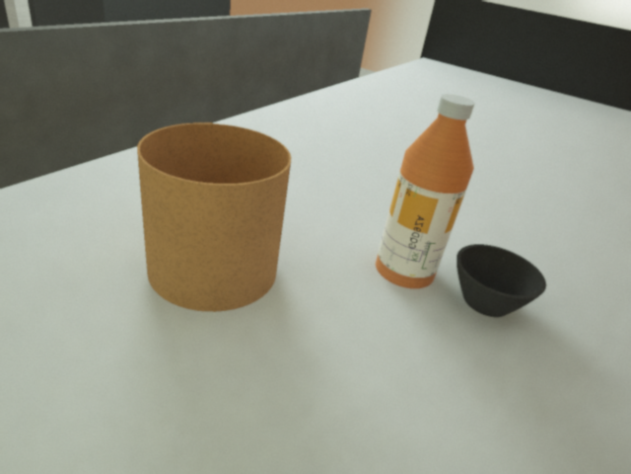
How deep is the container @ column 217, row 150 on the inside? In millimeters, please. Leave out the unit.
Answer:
123
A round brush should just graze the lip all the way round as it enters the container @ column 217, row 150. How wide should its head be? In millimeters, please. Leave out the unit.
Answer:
123
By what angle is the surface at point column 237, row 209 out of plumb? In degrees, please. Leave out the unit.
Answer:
0
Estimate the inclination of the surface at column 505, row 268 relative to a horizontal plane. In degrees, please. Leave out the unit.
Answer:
65
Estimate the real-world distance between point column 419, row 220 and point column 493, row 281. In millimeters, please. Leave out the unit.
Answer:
125
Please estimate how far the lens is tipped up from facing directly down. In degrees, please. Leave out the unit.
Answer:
57
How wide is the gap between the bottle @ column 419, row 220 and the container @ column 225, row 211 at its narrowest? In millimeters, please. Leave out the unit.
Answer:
109
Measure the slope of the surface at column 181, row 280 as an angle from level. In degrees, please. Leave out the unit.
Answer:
89
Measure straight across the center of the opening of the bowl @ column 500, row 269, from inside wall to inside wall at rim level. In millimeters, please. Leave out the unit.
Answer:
80
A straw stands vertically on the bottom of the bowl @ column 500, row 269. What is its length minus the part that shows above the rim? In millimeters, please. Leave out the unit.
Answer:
38
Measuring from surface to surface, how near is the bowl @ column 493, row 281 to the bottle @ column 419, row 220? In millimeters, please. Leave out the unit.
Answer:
12
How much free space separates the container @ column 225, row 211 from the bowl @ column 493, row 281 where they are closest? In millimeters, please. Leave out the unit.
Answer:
175
